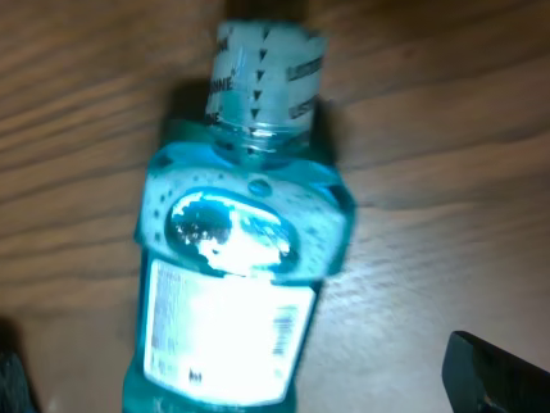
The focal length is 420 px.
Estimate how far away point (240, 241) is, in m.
0.127
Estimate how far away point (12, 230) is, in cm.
18.7
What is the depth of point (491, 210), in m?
0.157
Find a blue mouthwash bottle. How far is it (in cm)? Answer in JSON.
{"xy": [245, 226], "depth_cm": 12.5}
